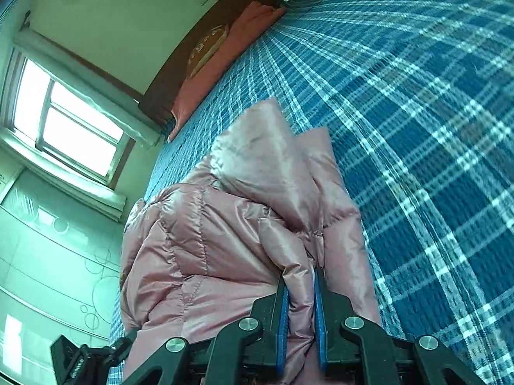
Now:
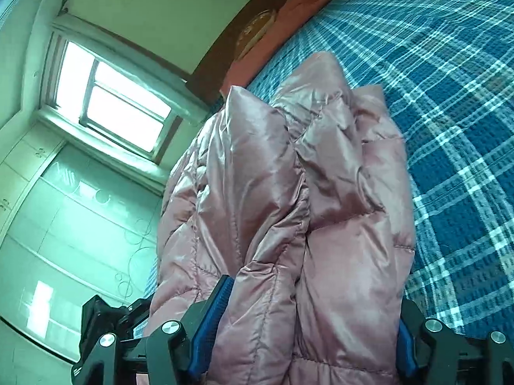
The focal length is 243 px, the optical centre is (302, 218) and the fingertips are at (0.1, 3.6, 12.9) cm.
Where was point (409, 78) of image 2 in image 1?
[366, 119]
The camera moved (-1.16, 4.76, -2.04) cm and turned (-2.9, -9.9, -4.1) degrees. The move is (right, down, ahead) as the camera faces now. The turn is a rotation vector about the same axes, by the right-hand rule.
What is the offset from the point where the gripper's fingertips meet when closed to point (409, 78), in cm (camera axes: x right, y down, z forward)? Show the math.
Same point in image 1: (366, 119)
Lens distortion: too large to triangulate
Estimated depth ≈ 16.8 cm
Right of the camera ≈ 9.1 cm
Down from the camera ≈ -12.0 cm
Offset = (right, down, depth) - fingertips = (9.1, -12.0, 16.8) - (0.1, 3.6, 12.9) = (9.0, -15.6, 3.9) cm
Would the fingertips close on that exact spot? no
